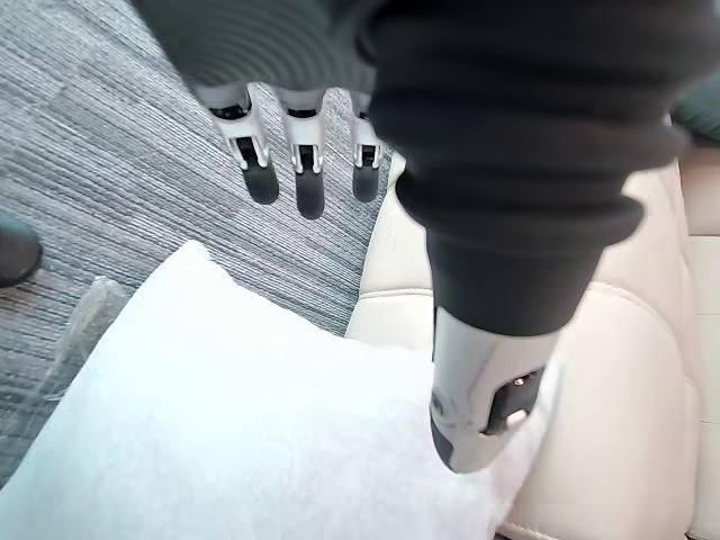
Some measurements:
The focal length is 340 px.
[request] For this image, determine the depth of the surface at column 501, row 28. Round it.
[reply] Close to 5 centimeters.
[request] Give the depth of the surface at column 208, row 100 relative to the camera. Round it.
[reply] Depth: 11 centimeters.
[request] Work out how far the surface at column 271, row 80 is from the camera's viewpoint. Round it.
[reply] 8 centimeters or so.
[request] Which is more close to camera, the surface at column 244, row 122 or the surface at column 494, row 408?
[reply] The surface at column 494, row 408 is closest.
